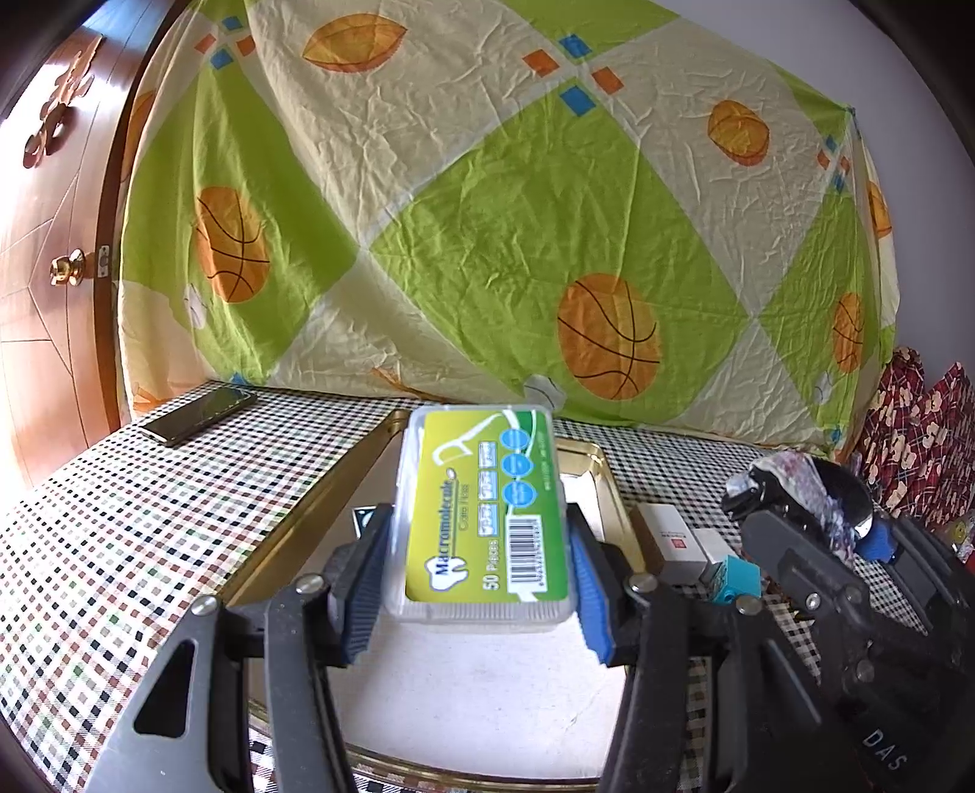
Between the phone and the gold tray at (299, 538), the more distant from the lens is the phone.
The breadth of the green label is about 42mm.
